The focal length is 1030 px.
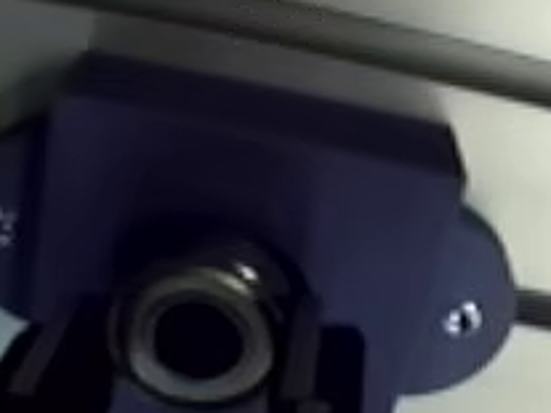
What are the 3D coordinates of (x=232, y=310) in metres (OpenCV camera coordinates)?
(-0.007, 0.018, 0.175)

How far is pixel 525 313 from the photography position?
0.736ft

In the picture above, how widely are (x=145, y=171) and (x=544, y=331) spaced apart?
98 mm

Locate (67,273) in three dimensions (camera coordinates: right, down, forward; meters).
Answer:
(-0.039, 0.012, 0.191)

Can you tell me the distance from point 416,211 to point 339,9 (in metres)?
0.041

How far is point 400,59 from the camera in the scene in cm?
20.0

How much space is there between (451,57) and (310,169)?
4.2 cm

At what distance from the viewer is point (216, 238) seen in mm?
180

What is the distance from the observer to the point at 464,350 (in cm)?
21.0

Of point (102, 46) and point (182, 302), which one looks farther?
point (102, 46)

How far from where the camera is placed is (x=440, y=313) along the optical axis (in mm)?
207

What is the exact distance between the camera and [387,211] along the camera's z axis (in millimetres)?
182

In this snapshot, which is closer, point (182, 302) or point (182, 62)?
point (182, 302)

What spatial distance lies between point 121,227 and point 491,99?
0.248 feet

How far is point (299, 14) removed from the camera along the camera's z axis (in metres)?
0.197

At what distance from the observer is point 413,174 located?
179 mm

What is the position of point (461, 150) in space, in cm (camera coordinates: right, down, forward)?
(3.7, -1.1, 20.2)

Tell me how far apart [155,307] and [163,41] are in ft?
0.174

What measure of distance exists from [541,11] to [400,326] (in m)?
0.066

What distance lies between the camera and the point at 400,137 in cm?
18.9
